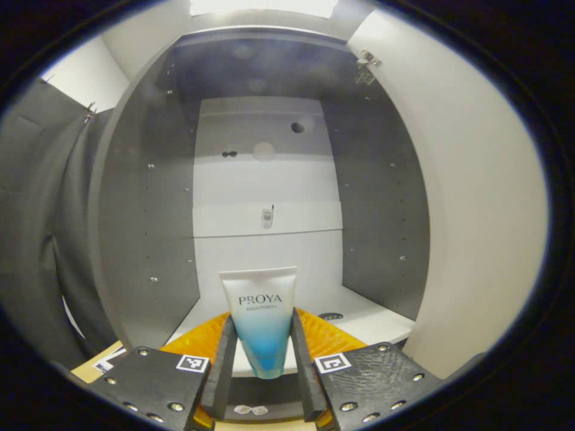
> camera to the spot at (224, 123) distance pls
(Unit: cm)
About 46.8 cm
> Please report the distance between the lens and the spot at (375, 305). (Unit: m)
About 0.312 m
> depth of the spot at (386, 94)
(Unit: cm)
About 23.2 cm
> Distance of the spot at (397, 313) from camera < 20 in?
Yes
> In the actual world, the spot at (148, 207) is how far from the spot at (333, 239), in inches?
About 16.5 in
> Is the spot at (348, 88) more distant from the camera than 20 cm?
Yes
